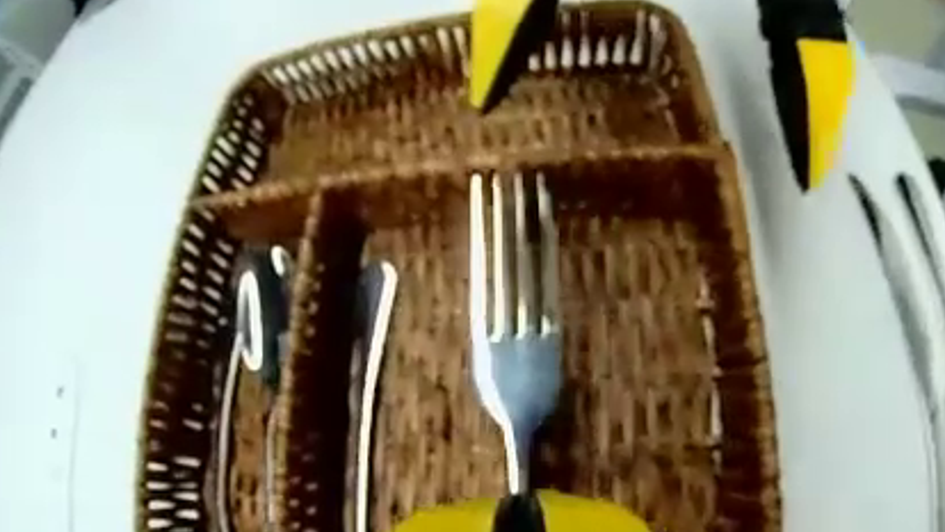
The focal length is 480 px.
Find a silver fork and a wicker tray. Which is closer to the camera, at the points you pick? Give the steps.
Silver fork: pixel (512, 266), depth ~ 15.0 cm
Wicker tray: pixel (345, 151), depth ~ 25.1 cm
Compare the depths: 15.0 < 25.1
Closer: silver fork
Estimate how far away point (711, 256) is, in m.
0.181
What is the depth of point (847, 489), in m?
0.154
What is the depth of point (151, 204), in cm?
28.2
